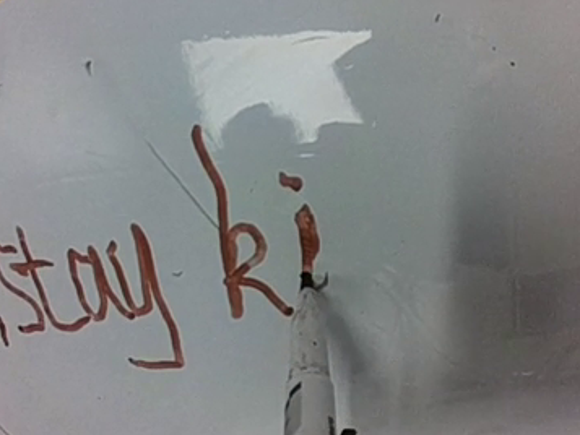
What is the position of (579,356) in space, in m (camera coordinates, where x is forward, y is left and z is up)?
(0.132, -0.076, -0.038)

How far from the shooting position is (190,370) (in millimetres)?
161

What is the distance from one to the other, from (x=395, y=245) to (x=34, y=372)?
132 millimetres

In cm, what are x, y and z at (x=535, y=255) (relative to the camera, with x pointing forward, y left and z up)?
(12.6, -5.9, -1.0)

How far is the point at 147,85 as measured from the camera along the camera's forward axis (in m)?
0.13

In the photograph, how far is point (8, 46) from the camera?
135 millimetres

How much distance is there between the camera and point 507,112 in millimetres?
115

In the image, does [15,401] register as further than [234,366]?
Yes

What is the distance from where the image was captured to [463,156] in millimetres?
121

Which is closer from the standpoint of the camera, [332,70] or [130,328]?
[332,70]

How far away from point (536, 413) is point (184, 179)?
11.6cm

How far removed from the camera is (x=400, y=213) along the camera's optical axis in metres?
0.13

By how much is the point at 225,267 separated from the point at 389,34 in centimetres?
7.2

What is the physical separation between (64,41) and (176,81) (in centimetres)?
3.4

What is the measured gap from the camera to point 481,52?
0.367ft

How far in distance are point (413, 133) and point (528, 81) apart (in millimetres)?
28

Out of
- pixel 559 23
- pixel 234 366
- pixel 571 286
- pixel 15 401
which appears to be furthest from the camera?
pixel 15 401

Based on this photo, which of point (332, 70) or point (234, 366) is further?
point (234, 366)

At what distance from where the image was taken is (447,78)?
11.6cm

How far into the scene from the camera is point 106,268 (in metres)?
0.15

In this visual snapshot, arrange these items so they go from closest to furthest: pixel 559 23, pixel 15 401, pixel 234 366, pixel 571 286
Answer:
pixel 559 23
pixel 571 286
pixel 234 366
pixel 15 401

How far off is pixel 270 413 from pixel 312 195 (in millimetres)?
70

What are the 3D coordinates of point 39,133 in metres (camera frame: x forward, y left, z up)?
(0.143, 0.069, 0.022)
